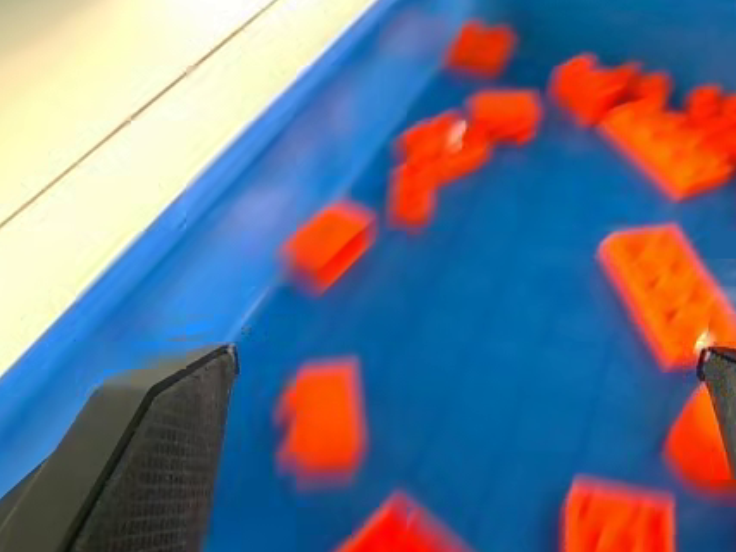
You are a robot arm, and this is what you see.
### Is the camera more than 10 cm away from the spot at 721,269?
Yes.

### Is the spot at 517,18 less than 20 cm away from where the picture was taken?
No.

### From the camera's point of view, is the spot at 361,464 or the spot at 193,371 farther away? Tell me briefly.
the spot at 361,464

